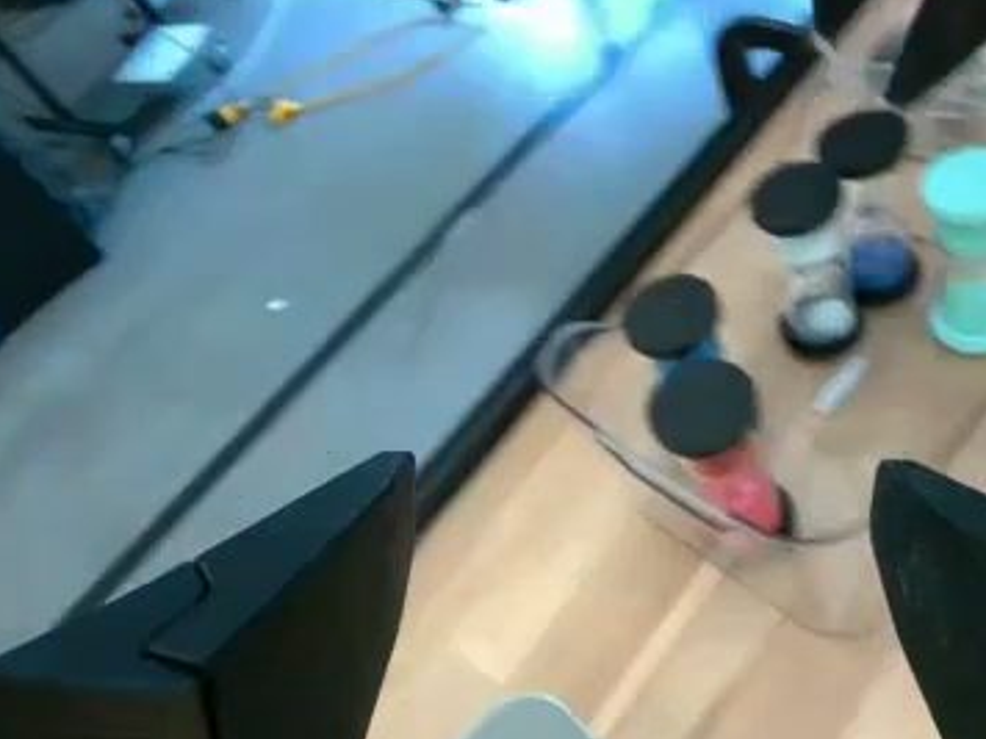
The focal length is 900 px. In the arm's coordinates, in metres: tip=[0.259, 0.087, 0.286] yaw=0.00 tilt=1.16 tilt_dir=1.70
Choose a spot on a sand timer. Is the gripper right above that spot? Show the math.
Sand timer: at (976, 178)
Spot straight below the gripper: below the picture
Offset right in the picture ~ 0.130 m
Offset up in the picture ~ 0.270 m
Picture right, in the arm's axes = (cos(yaw), sin(yaw)) = (cos(0.00), sin(0.00)) = (1.000, 0.000)
Picture up, in the arm's axes = (-sin(yaw), cos(yaw)) = (0.000, 1.000)
Move = offset right * picture right + offset up * picture up = 0.130 * (1.000, 0.000) + 0.270 * (0.000, 1.000) = (0.130, 0.270) m
Goal = tip + move = (0.259, 0.087) + (0.130, 0.270) = (0.389, 0.357) m
Distance to move = sqrt(0.130**2 + 0.270**2) = 0.300 m
Lined up (within 0.02 m)? 0.300 >= 0.02, so no
